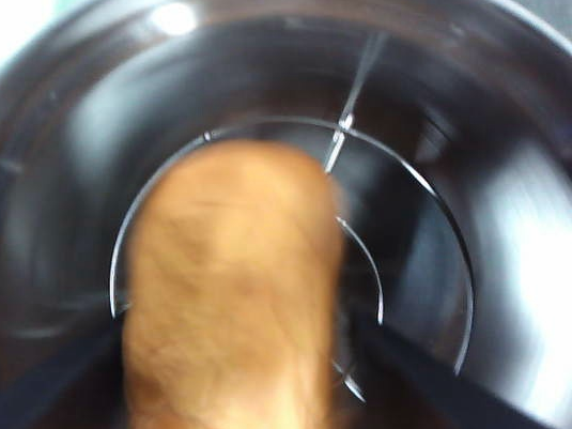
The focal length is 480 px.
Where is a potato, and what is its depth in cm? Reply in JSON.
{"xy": [227, 306], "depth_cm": 9.2}
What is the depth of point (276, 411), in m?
0.090
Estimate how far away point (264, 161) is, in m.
0.099
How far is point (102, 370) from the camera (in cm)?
9.9
